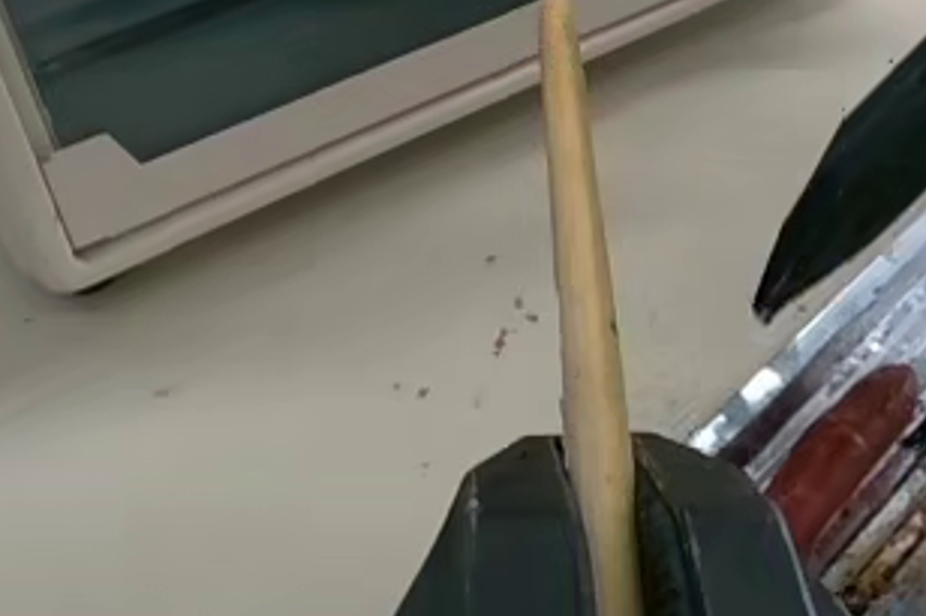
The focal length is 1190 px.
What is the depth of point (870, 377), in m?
0.302
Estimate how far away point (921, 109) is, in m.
0.251
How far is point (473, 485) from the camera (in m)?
0.083
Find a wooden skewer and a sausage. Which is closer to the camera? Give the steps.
Wooden skewer: at (599, 437), depth: about 9.0 cm
Sausage: at (873, 416), depth: about 29.1 cm
Compare the depths: 9.0 < 29.1
Closer to the camera: wooden skewer
